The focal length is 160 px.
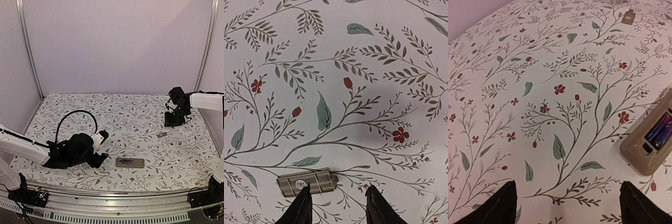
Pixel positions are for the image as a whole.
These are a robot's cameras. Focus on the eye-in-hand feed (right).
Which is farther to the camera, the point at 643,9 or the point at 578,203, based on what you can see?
the point at 643,9

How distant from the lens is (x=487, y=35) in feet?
1.15

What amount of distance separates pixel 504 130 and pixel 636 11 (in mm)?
380

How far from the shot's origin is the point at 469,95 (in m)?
0.26

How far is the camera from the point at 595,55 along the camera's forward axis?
24.4 cm

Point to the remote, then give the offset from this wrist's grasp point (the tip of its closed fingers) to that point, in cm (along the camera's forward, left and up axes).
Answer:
(660, 135), offset (4.9, -10.0, 2.5)

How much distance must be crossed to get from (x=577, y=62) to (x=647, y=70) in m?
0.11

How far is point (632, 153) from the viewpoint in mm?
146

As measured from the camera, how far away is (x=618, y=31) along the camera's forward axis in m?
0.27

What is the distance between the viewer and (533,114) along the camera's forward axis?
8.37 inches

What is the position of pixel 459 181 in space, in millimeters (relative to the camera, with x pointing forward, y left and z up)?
(185, 146, -100)

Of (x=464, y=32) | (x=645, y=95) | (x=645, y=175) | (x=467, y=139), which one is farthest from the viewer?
(x=464, y=32)

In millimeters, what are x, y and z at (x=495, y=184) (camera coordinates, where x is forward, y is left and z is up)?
(176, 82, -91)

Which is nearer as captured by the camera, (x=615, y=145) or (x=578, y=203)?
(x=578, y=203)

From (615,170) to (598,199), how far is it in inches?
1.45

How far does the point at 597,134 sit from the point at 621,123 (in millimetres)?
33

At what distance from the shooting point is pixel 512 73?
0.26 metres

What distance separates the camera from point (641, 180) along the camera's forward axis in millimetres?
148
